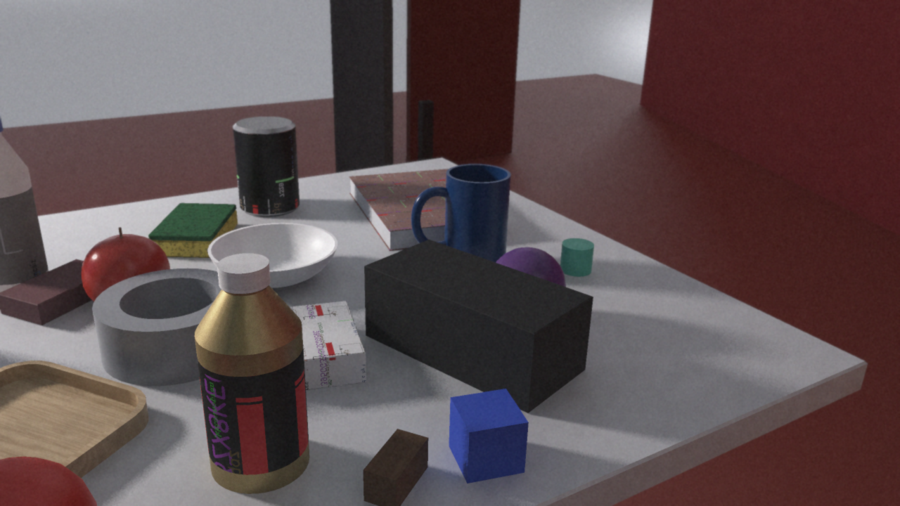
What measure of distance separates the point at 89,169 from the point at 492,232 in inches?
139.31

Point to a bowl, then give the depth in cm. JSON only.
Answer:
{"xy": [280, 249], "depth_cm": 81.4}

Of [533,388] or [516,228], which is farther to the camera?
[516,228]

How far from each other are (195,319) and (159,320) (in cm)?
2.7

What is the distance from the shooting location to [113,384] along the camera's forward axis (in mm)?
559

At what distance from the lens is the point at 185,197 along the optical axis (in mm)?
993

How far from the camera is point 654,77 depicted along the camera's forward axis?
5285 mm

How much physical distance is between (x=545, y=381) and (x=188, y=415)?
0.265m

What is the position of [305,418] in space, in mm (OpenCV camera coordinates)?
(-94, 107, 492)

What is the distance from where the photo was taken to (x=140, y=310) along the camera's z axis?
2.119 ft

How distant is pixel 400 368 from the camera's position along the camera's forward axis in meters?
0.619

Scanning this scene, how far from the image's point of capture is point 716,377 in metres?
0.620

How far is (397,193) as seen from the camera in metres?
0.953

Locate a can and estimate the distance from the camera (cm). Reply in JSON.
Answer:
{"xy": [266, 166], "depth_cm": 90.3}

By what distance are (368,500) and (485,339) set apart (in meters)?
0.154

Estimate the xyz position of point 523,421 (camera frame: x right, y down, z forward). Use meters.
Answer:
(0.047, 0.109, 0.489)

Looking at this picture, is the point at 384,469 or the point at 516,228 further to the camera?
the point at 516,228

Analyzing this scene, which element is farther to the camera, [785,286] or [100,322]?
[785,286]

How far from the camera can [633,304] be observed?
2.419ft
